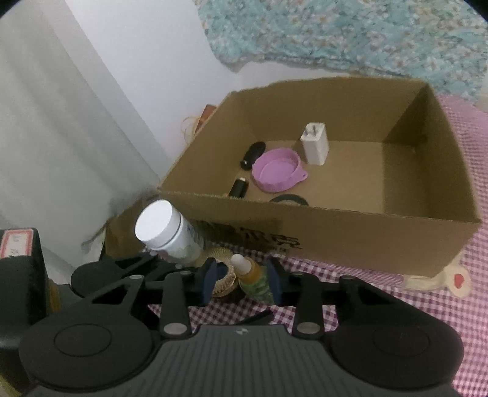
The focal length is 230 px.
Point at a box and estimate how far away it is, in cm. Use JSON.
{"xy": [392, 202], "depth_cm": 24.7}
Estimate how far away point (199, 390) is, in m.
0.035
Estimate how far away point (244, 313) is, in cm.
23.8
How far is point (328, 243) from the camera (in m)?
0.193
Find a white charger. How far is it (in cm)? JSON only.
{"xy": [314, 141], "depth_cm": 29.5}
